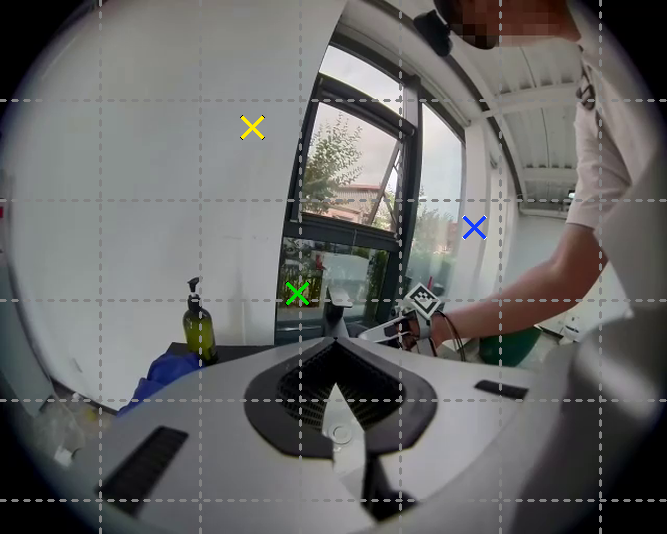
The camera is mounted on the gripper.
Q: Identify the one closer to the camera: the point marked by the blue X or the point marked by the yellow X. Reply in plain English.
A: I'd say the point marked by the yellow X.
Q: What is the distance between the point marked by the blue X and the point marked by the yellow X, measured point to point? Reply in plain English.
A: Somewhere around 173.3 centimeters.
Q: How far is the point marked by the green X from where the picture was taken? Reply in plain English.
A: The point marked by the green X sits about 92.8 centimeters away.
